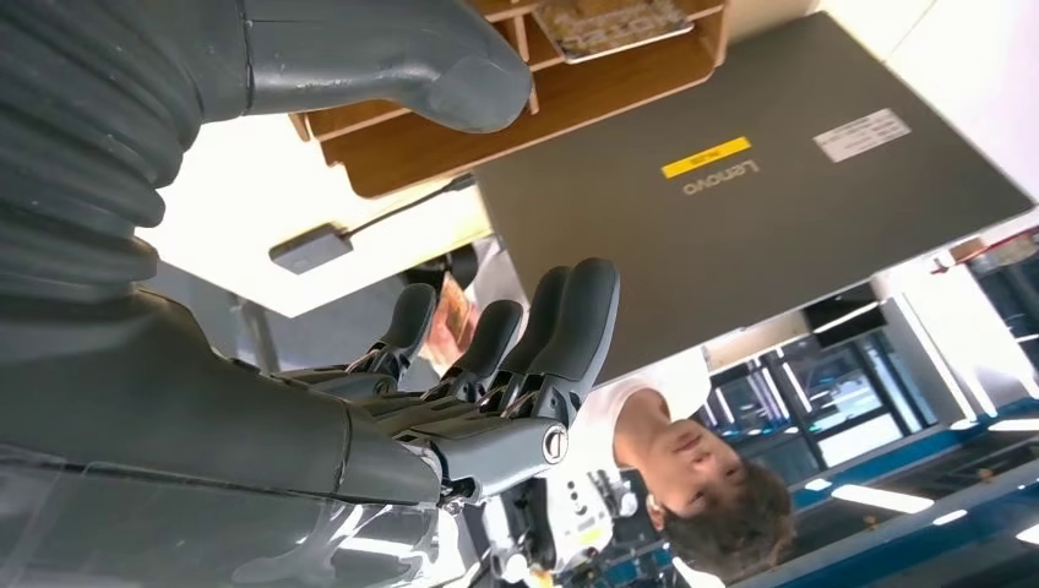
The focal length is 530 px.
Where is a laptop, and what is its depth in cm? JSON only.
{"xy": [760, 208], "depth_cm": 39.7}
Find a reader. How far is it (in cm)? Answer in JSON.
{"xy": [309, 249], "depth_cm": 55.3}
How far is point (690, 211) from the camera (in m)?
0.404
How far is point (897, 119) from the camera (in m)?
0.412
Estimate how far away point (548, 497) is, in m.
1.996
